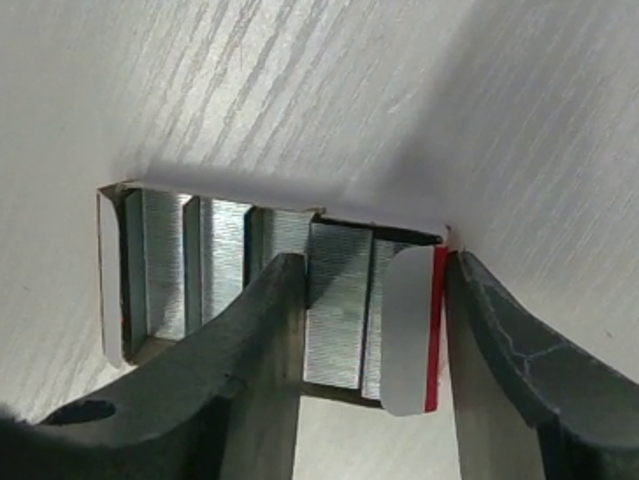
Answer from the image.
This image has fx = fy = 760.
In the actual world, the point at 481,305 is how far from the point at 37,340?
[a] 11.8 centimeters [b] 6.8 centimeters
a
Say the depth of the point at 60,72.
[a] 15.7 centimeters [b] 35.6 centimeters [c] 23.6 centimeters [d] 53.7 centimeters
a
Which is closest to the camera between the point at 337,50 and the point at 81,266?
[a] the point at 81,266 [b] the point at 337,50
b
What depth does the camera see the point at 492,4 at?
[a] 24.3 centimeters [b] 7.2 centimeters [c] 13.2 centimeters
c
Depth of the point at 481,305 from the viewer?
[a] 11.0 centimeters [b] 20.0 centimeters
a
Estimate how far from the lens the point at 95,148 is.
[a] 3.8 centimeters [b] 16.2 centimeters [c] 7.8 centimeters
b
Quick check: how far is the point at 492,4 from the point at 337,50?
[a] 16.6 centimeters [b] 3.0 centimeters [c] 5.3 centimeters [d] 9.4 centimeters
b
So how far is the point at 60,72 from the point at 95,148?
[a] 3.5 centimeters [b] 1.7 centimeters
b
